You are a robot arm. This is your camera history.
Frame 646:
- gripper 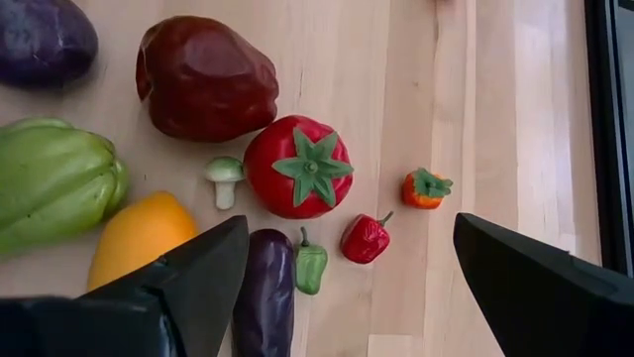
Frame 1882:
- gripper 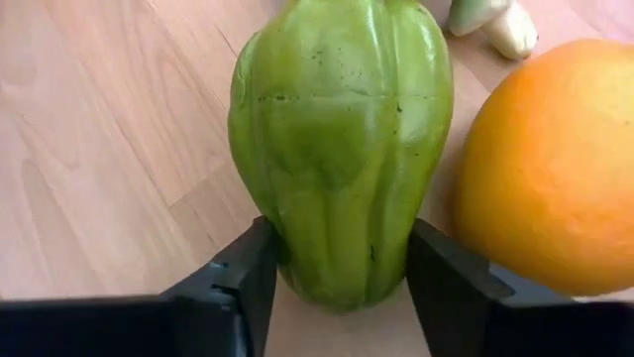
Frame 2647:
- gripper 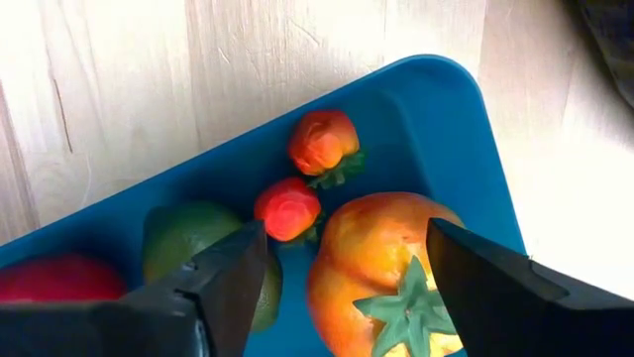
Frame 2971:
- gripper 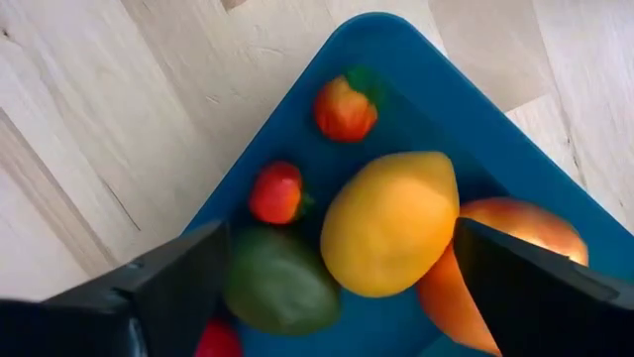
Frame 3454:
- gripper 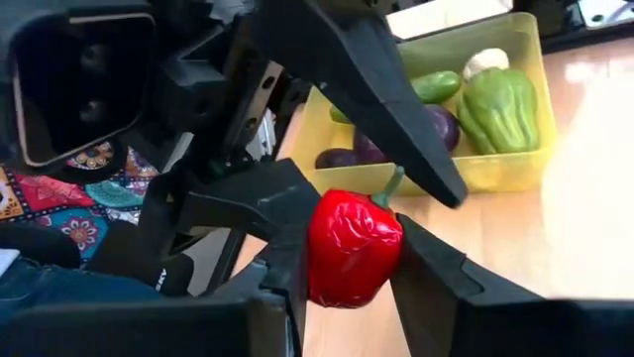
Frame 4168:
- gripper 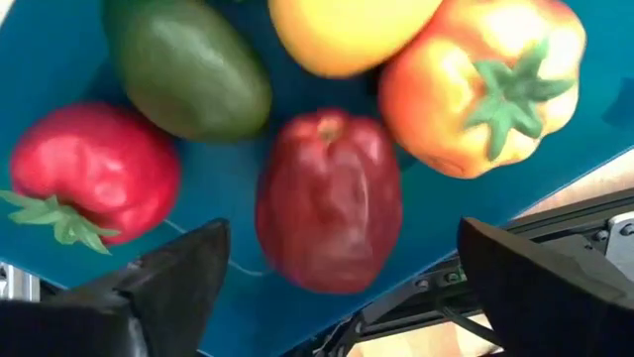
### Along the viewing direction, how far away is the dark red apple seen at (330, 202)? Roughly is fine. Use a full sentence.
Looking through the camera, the dark red apple seen at (330, 202) is about 135 mm away.

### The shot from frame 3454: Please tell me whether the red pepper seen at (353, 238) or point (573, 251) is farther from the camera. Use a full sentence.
Of the red pepper seen at (353, 238) and point (573, 251), the more remote from the camera is point (573, 251).

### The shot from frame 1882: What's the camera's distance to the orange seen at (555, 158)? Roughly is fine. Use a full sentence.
Relative to the camera, the orange seen at (555, 158) sits at a depth of 76 mm.

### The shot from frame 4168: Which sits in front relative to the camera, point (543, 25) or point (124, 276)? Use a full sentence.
Of point (124, 276) and point (543, 25), the one nearer the lens is point (124, 276).

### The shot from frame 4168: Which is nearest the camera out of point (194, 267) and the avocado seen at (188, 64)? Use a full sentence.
When point (194, 267) and the avocado seen at (188, 64) are compared by distance to the camera, the closer is point (194, 267).

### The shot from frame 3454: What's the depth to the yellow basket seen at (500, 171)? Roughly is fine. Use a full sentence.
The yellow basket seen at (500, 171) is at a depth of 273 mm.

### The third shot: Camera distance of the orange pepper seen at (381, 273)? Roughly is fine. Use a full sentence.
Seen from the camera, the orange pepper seen at (381, 273) lies at a depth of 118 mm.

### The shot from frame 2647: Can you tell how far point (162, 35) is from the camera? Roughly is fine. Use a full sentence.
The picture puts point (162, 35) at a depth of 151 mm.

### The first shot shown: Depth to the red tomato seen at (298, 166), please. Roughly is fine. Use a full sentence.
As far as I can tell, the red tomato seen at (298, 166) is 186 mm from the camera.

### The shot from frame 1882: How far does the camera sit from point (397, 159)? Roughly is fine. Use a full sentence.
Looking through the camera, point (397, 159) is about 82 mm away.

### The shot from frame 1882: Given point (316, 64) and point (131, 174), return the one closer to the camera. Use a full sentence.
Of the two, point (316, 64) and point (131, 174), the one nearest the camera is point (316, 64).

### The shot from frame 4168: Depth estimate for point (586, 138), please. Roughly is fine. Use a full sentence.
Point (586, 138) appears at a camera distance of 153 mm.

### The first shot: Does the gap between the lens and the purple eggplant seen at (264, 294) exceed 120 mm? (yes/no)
Yes

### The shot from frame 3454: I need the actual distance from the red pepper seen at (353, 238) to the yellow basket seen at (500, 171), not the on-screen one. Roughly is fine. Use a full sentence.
The segment joining the red pepper seen at (353, 238) and the yellow basket seen at (500, 171) has a length of 240 mm.

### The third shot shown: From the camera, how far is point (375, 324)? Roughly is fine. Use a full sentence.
The estimated depth of point (375, 324) from the camera is 119 mm.

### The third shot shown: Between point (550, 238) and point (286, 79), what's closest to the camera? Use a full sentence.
Of the two, point (550, 238) and point (286, 79), the one nearest the camera is point (286, 79).

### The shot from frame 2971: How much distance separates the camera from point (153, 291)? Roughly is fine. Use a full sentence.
The scene depth at point (153, 291) is 67 mm.

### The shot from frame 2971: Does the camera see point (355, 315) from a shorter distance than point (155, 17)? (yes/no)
No

